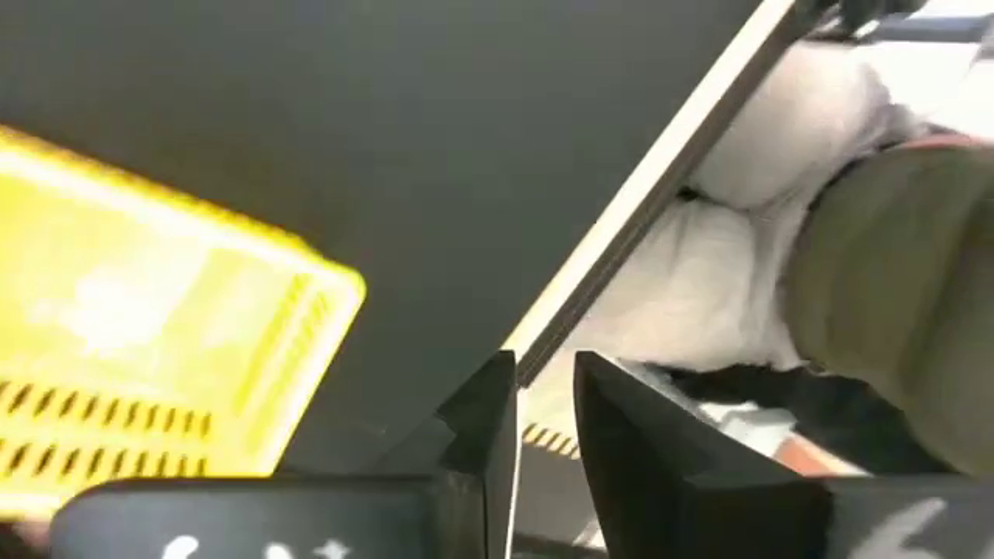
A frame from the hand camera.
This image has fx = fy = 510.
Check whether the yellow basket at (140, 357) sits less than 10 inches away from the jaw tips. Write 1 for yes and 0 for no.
1
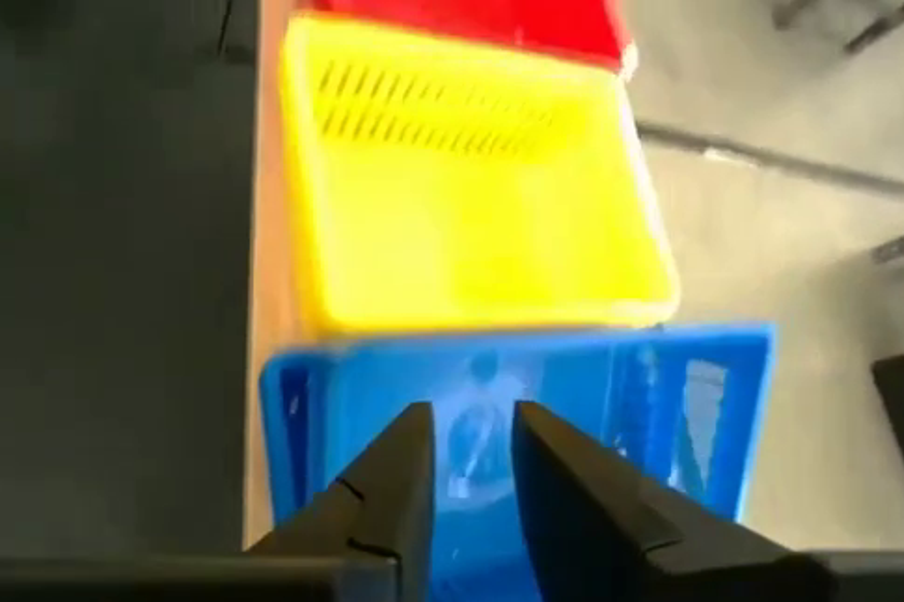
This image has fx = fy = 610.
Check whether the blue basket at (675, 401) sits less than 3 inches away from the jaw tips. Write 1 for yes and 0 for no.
0
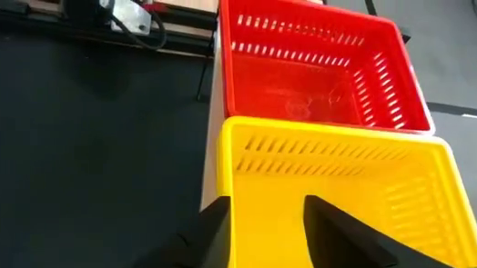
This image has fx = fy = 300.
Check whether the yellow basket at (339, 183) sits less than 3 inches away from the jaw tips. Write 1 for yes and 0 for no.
0
